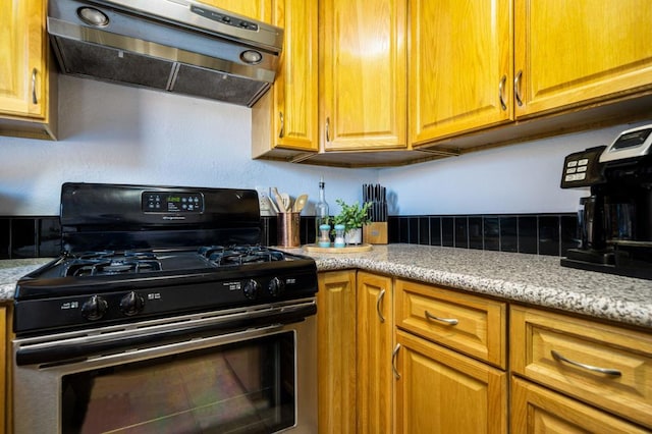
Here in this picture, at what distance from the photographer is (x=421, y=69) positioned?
4.83ft

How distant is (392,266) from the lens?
1.15 meters

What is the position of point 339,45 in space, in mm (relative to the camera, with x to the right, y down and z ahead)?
(65, -817, 1597)

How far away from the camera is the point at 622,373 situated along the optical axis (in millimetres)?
645

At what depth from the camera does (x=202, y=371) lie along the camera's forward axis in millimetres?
1000

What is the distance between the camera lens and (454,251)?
5.09ft

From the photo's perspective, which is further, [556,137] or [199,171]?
[199,171]

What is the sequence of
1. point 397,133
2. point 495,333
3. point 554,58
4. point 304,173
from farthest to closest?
point 304,173, point 397,133, point 554,58, point 495,333

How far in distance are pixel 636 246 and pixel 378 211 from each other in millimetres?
1171

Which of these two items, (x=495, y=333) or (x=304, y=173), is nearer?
(x=495, y=333)

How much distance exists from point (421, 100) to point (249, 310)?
3.69ft

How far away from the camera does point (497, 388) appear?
2.81ft

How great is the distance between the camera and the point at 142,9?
107 centimetres

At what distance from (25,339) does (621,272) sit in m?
1.49

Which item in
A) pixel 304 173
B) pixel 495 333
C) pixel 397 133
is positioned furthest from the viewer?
pixel 304 173

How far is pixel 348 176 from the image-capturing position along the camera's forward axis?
2.07 metres

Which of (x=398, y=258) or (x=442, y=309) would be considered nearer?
(x=442, y=309)

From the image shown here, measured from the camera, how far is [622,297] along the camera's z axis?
0.66 m

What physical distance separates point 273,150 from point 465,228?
1.01 metres

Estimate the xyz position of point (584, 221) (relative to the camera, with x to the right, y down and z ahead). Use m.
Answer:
(0.77, 0.01, 1.01)

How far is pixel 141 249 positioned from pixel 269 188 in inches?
27.1

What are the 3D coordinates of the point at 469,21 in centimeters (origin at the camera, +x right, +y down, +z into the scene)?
(54, -74, 127)

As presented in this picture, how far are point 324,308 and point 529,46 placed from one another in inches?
44.6
